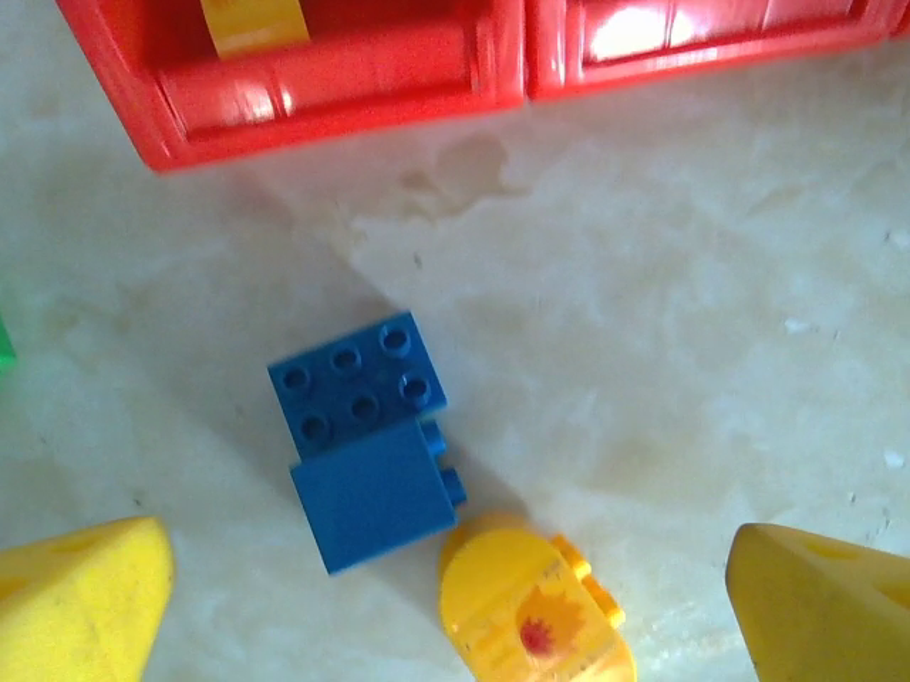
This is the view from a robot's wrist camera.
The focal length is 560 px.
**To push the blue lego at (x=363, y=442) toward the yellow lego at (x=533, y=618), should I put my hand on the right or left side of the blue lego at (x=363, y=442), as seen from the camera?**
left

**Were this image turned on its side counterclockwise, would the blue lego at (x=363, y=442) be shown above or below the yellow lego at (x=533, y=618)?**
below

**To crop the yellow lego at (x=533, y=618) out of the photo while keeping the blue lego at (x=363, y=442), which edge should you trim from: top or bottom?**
bottom

